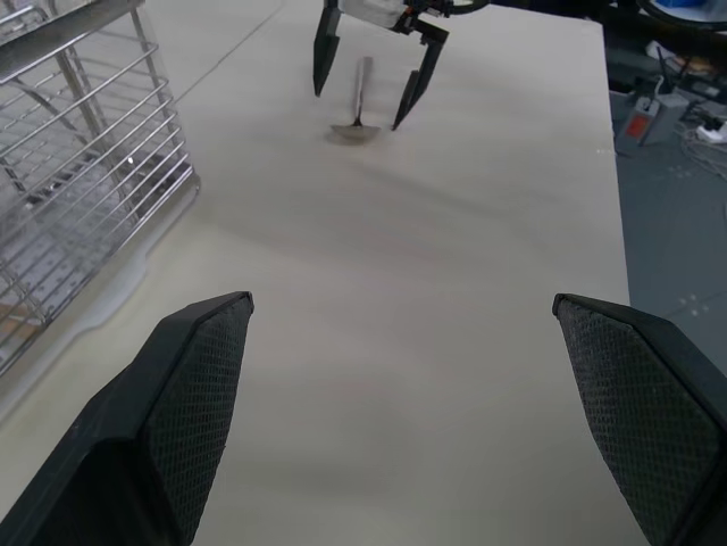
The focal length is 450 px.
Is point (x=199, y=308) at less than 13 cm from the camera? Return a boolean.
true
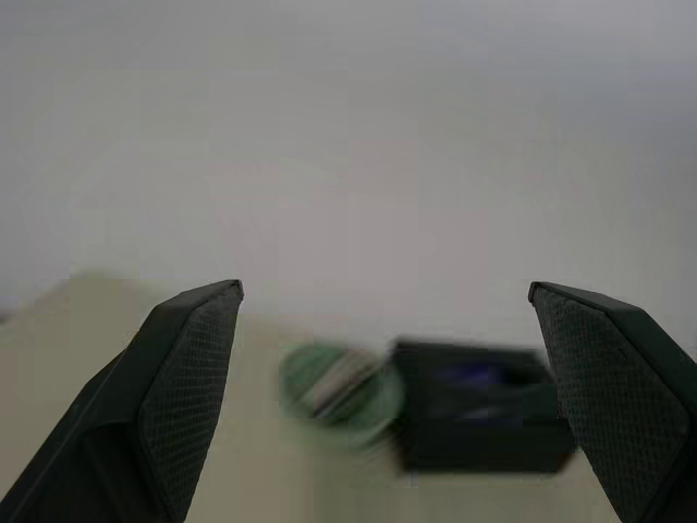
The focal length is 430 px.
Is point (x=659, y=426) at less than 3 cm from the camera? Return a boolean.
false
